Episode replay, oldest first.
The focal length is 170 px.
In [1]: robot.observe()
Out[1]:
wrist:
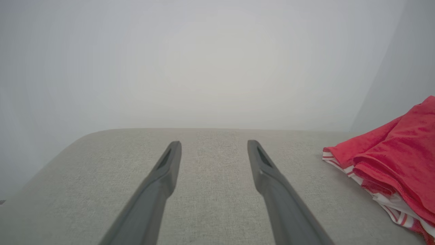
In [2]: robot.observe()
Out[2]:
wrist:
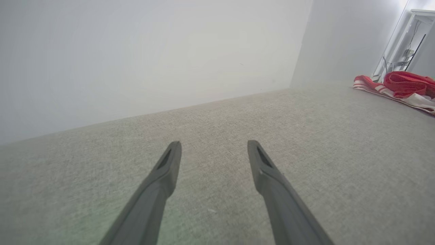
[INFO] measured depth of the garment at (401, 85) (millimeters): 310
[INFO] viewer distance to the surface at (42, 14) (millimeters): 232
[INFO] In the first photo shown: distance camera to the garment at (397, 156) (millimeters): 253
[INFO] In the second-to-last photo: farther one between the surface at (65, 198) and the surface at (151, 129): surface at (151, 129)
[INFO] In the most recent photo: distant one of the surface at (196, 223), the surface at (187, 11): surface at (187, 11)
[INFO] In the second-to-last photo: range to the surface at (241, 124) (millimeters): 670
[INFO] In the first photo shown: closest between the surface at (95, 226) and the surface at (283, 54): surface at (95, 226)
